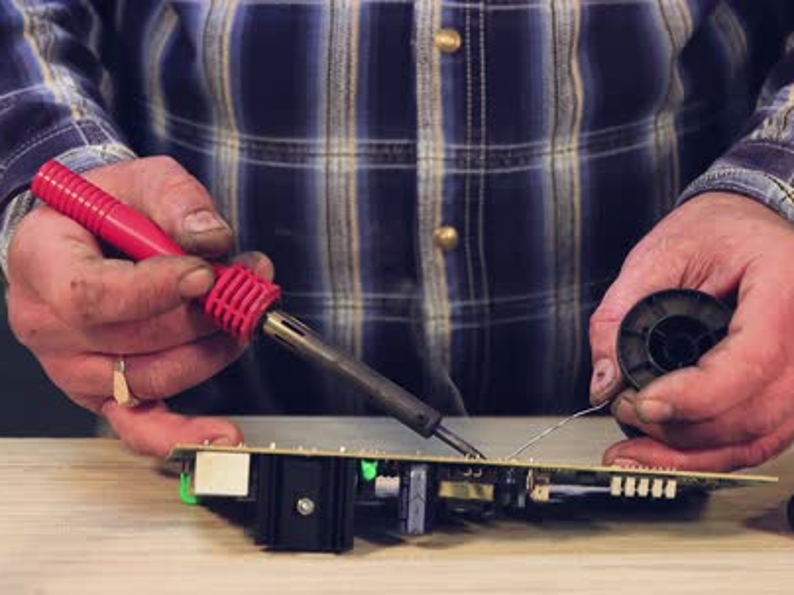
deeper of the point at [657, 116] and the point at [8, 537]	point at [657, 116]
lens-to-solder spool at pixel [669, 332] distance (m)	0.90
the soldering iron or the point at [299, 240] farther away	point at [299, 240]
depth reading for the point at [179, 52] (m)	1.10
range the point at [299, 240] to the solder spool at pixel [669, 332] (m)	0.26
